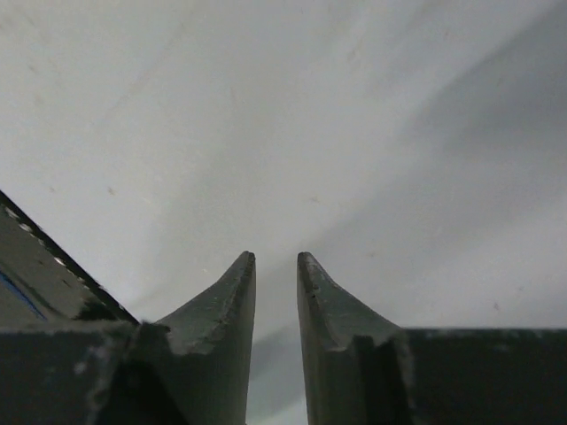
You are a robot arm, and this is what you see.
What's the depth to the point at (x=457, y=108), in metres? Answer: 0.172
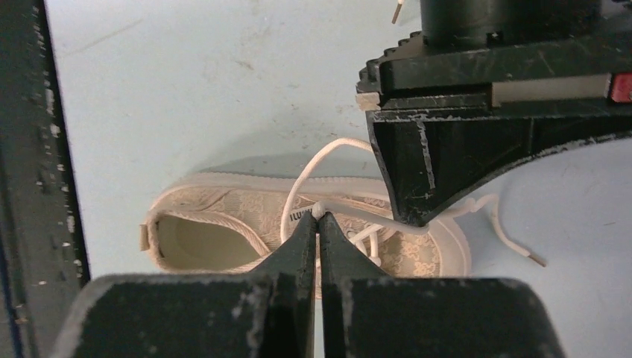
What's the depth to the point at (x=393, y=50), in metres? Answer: 0.130
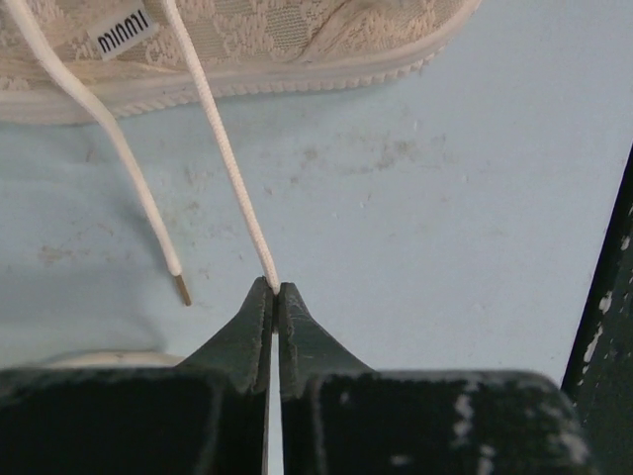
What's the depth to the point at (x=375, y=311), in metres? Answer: 0.217
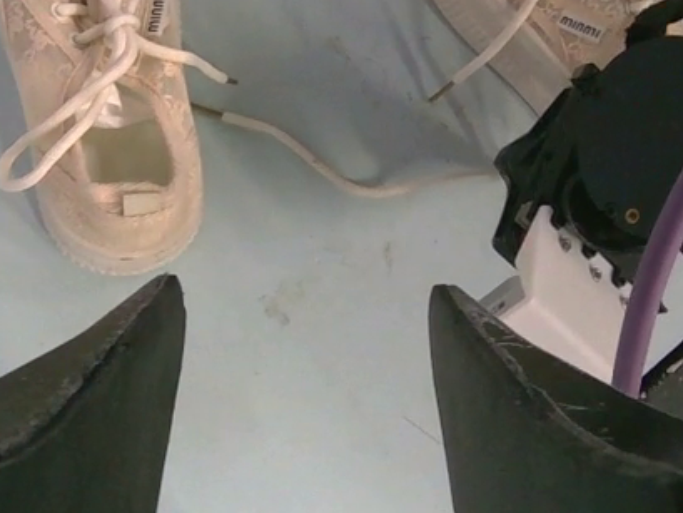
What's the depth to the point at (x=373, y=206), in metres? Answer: 0.406
